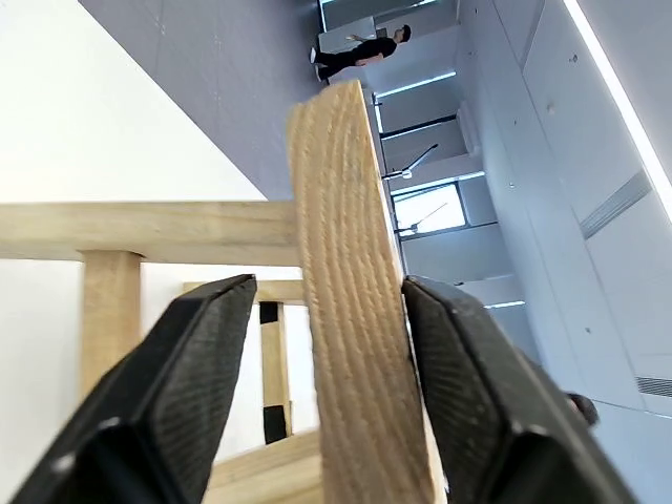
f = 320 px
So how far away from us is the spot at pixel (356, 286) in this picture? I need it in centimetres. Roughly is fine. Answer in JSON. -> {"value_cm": 9}
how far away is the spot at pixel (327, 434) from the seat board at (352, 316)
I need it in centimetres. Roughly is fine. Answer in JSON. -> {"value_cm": 3}
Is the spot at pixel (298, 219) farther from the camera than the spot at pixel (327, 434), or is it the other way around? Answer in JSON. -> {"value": "spot at pixel (298, 219)"}
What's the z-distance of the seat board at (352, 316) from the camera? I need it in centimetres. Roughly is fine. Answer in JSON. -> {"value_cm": 9}
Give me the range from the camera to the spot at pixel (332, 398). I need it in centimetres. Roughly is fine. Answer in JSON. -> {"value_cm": 8}
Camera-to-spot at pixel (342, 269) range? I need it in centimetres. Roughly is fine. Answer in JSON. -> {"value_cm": 9}
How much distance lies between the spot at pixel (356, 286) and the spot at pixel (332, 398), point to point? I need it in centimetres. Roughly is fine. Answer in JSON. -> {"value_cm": 3}
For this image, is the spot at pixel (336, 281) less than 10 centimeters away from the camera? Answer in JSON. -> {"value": true}
